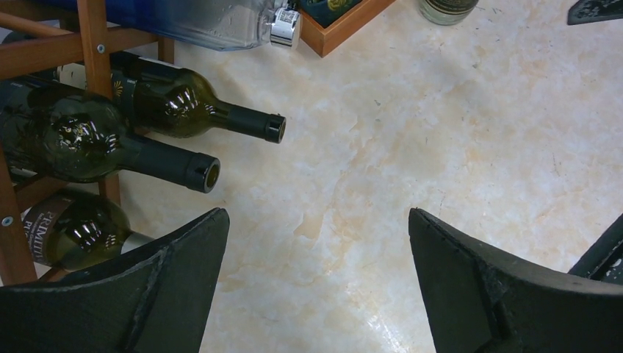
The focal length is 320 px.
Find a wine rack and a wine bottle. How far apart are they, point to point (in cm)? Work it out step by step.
Wine rack: pixel (61, 47), depth: about 24.4 cm
Wine bottle: pixel (67, 140), depth: about 23.1 cm
Gap across the image: about 7.5 cm
Depth gap = 24.4 - 23.1 = 1.3 cm
Total distance = sqrt(gap across the image^2 + depth gap^2) = sqrt(7.5^2 + 1.3^2) = 7.6 cm
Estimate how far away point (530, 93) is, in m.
0.439
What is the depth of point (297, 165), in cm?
40.7
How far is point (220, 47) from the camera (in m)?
0.287
